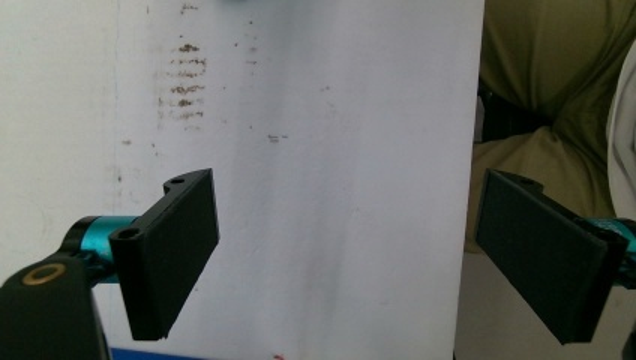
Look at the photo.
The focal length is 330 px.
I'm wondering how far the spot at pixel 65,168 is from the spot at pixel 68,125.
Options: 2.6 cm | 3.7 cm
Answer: 3.7 cm
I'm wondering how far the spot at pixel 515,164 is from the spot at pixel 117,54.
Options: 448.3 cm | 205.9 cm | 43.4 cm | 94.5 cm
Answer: 43.4 cm
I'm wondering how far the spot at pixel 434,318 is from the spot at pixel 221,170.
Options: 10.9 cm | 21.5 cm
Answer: 21.5 cm
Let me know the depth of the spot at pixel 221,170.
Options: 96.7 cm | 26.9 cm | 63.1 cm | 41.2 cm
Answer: 26.9 cm
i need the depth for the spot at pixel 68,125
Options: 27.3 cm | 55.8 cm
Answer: 27.3 cm
